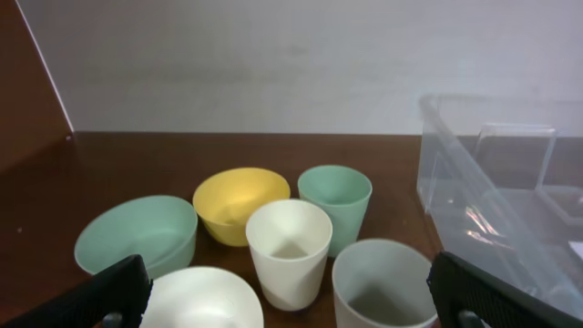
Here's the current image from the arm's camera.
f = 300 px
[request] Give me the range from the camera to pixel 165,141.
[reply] 0.616 m
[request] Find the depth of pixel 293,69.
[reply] 0.575 m
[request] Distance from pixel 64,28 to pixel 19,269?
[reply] 0.474 m
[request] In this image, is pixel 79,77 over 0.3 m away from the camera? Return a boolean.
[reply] true
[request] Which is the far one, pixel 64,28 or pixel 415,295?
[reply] pixel 64,28
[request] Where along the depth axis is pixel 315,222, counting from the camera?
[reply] 0.291 m
